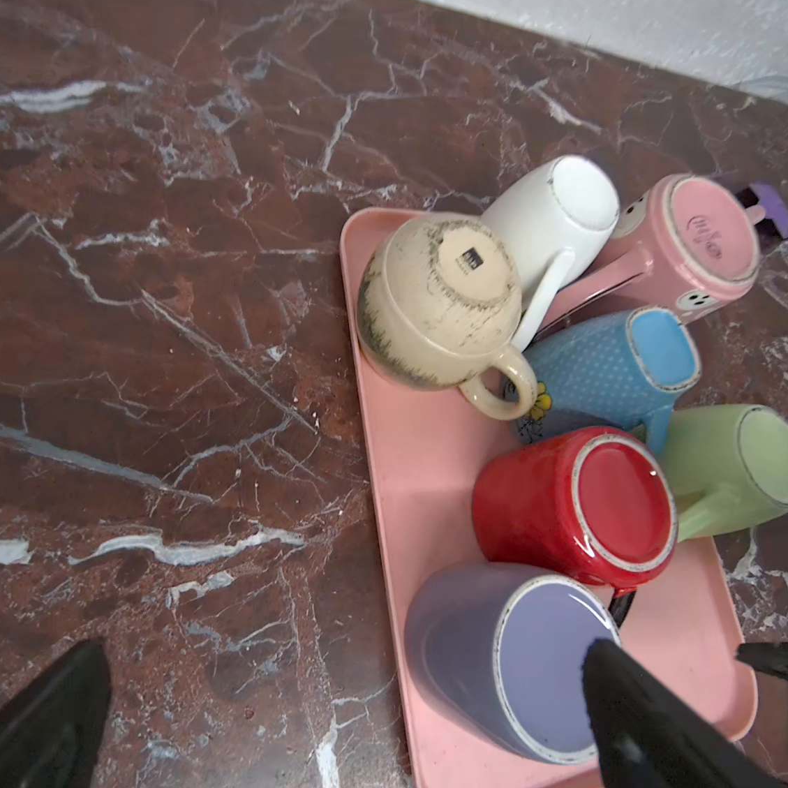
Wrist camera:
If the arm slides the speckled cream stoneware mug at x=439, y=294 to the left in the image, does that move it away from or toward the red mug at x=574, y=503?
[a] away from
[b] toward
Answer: [a]
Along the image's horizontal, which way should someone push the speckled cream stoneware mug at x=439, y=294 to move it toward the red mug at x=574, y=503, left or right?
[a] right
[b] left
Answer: [a]
